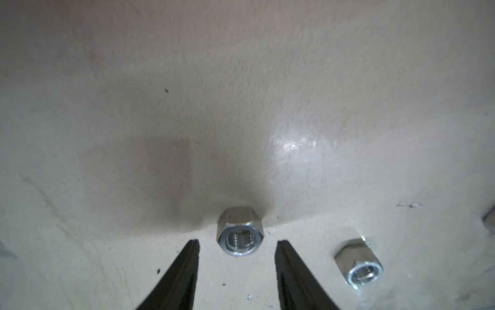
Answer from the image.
1. Teleop here, how wide is the nut @ 239,229 so I can set the jaws, in millimetres?
25 millimetres
2. How far does the camera sit from the nut @ 239,229, in millimetres?
93 millimetres
